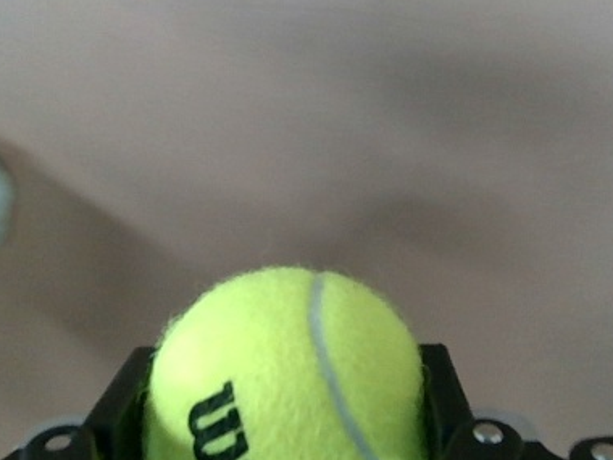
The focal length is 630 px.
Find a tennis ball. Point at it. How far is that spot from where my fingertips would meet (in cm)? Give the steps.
Where the fingertips would meet: pixel (290, 370), depth ≈ 16.4 cm
Tennis ball: pixel (283, 407), depth ≈ 11.3 cm
Ahead = object depth − fingertip depth = 11.3 − 16.4 = -5.1 cm
Right of the fingertips ≈ 0.2 cm
Down from the fingertips ≈ -1.2 cm
Straight-line distance = √(ahead² + right² + down²) = √((-5.1)² + 0.2² + (-1.2)²) = 5.2 cm
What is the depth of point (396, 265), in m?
0.276
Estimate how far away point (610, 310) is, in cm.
24.0
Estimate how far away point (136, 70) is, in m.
0.330
